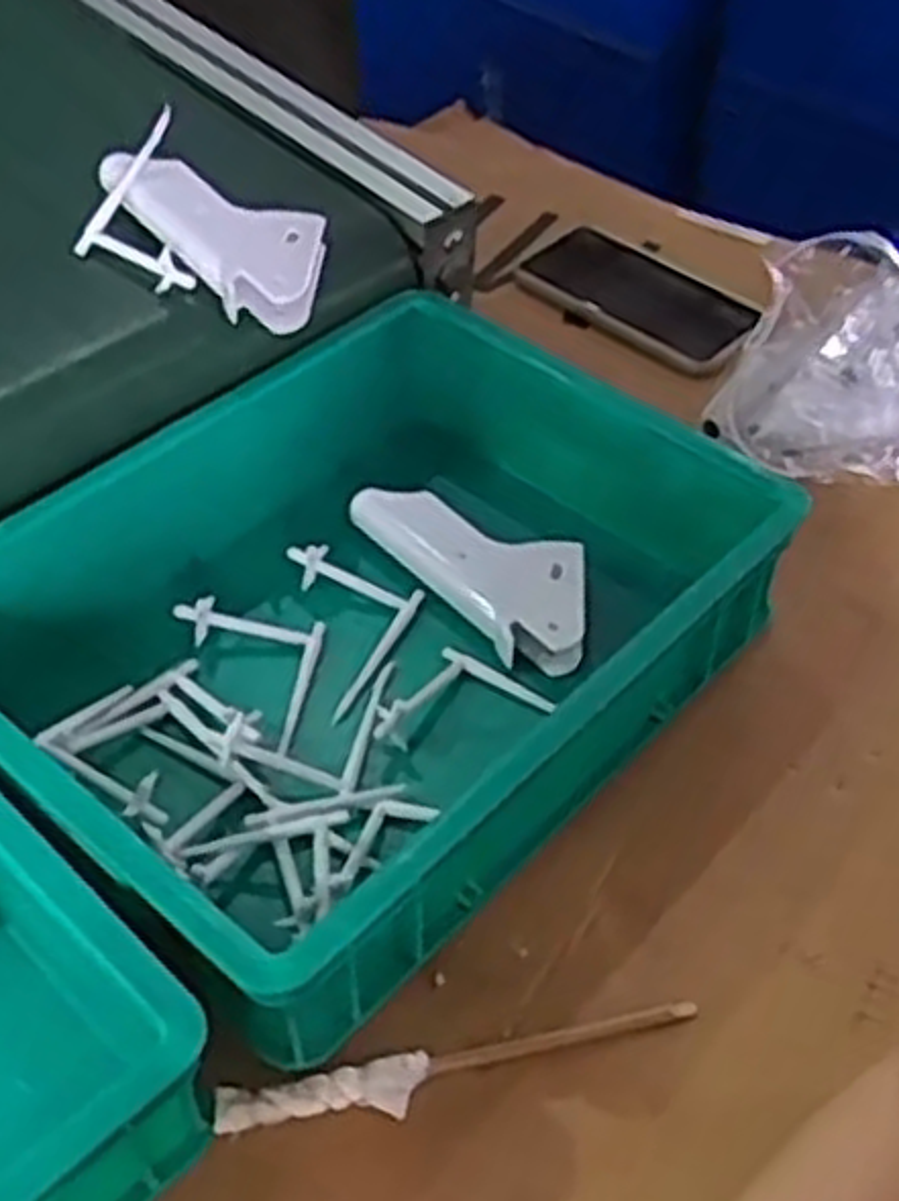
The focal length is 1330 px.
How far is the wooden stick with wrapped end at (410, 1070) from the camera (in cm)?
51.1
